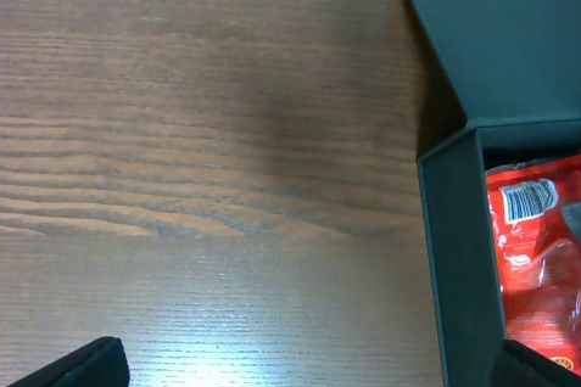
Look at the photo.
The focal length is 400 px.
Is the tool tip left of the packet at <554, 223>? Return JSON. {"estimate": true}
Estimate how far from the lens the packet at <554, 223> is. I need it in m. Return JSON. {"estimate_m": 0.230}
